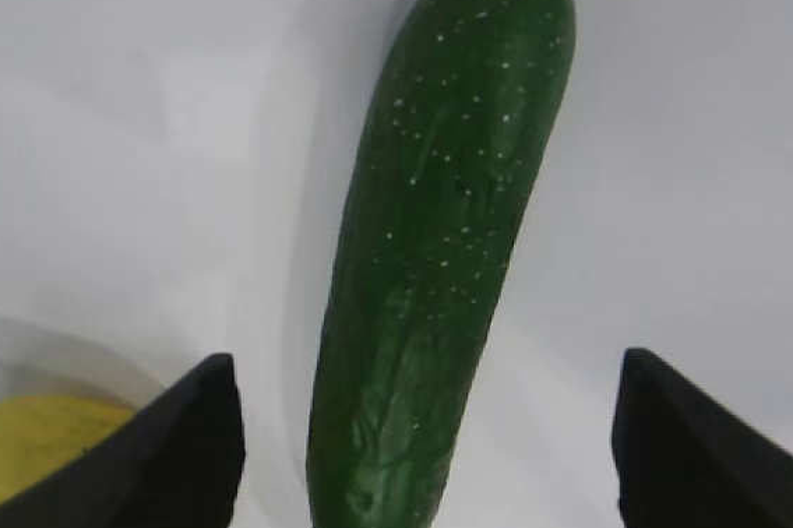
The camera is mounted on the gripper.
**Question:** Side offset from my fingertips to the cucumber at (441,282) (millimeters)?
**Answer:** Right by 5 mm.

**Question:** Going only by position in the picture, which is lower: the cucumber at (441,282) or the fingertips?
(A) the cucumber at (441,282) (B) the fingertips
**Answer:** B

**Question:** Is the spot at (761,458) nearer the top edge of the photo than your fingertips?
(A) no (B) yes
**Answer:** A

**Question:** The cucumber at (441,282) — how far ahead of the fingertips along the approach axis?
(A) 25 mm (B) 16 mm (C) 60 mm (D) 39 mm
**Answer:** D

